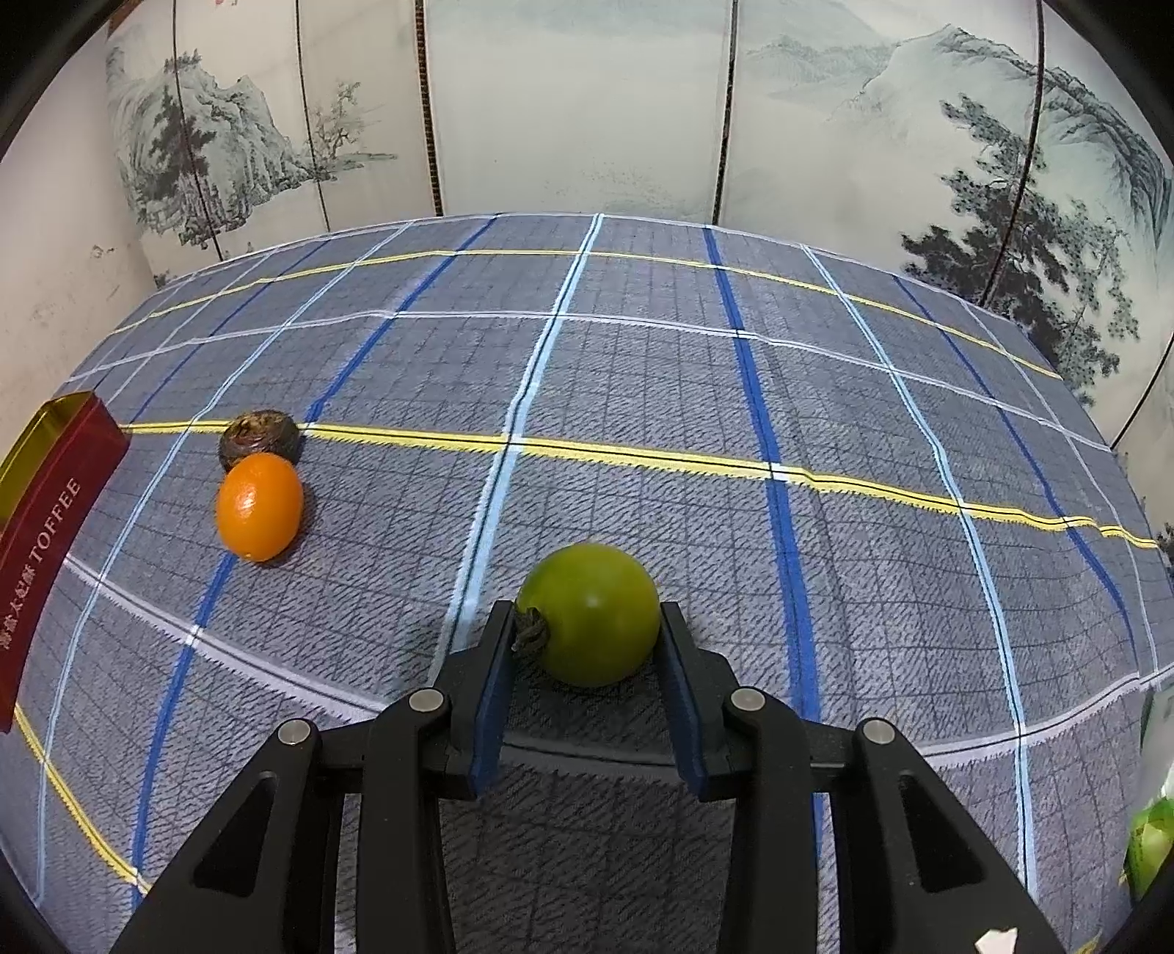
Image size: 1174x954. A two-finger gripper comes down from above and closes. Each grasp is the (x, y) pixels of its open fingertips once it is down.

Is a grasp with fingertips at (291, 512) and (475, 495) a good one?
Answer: No

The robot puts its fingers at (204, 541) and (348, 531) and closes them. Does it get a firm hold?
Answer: Yes

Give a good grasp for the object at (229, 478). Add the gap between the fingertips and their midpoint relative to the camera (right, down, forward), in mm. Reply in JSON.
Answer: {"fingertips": [[219, 577], [327, 473]], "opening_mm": 61, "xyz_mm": [-117, 10, 141]}

